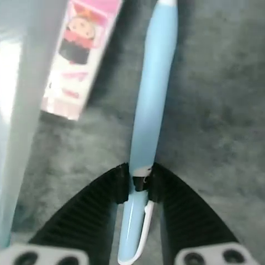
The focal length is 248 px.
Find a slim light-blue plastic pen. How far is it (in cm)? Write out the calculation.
Location: (153, 105)
Endpoints: (133, 130), (159, 134)
Span in the image = sqrt((159 - 133)**2 + (134 - 130)**2) = 26 px
True span ~ 1.2 cm
Distance = focal length * true span / span in the image = 248 * 1.2 / 26 = 11.4 cm
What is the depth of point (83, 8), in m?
0.096
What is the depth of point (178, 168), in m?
0.128
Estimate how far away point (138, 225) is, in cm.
12.9
